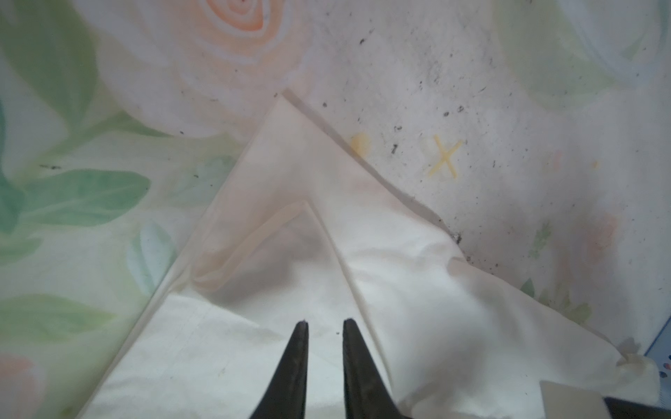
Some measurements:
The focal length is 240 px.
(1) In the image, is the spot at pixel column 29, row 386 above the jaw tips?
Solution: No.
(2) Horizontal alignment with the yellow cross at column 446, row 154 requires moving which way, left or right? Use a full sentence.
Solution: To grasp the yellow cross at column 446, row 154, the jaws have to slide right.
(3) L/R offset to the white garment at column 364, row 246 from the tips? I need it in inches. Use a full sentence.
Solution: I need to move sideways to line up with the white garment at column 364, row 246, and the move is 1.0 inches right.
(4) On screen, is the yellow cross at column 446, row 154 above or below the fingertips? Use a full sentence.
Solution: In the image, the yellow cross at column 446, row 154 is above the fingertips.
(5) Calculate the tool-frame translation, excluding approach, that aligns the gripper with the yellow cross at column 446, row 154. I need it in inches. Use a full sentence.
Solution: To line the gripper up with the yellow cross at column 446, row 154 in its own frame, it should move 3.1 inches right and 1.8 inches up.
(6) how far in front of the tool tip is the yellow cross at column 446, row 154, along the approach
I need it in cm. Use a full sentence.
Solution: The fingertips would draw even with the yellow cross at column 446, row 154 after a forward move of 8.7 centimetres.
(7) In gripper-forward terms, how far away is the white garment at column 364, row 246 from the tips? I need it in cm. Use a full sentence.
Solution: Moving straight along its axis, the tool tip reaches the level of the white garment at column 364, row 246 after 5.7 centimetres.
